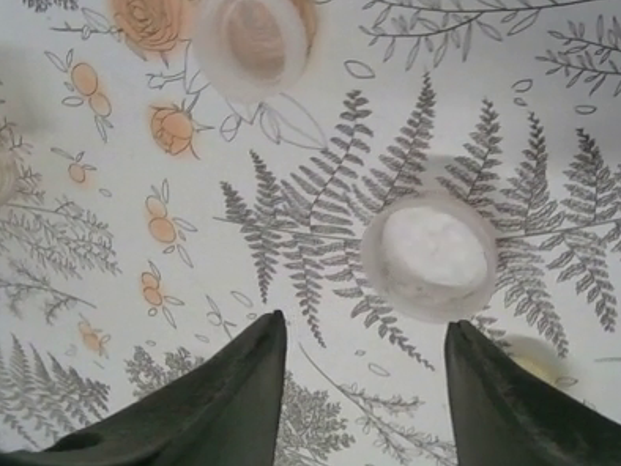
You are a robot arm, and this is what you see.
Would it be wrong to deny that the translucent cap seen at (252, 35) is to the left of the white cap seen at (429, 255), from the camera's perspective? yes
If the robot turned its wrist camera as little as possible so that the white cap seen at (429, 255) ended up dead centre, would it turn left or right? right
